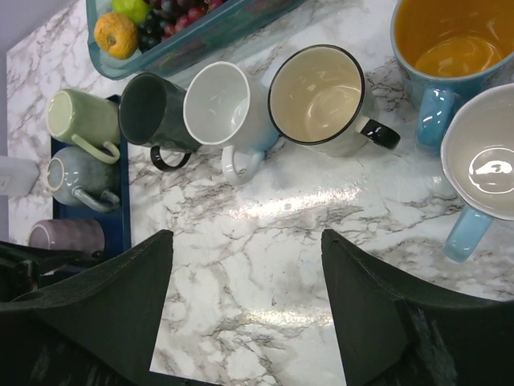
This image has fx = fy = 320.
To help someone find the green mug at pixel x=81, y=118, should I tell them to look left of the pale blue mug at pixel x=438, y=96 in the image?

Yes.

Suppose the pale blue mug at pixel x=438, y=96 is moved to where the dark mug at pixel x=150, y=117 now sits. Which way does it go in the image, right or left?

Left.

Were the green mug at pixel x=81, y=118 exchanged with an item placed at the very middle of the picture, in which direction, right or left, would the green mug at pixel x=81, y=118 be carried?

Right.

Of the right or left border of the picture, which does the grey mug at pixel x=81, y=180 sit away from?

Right.

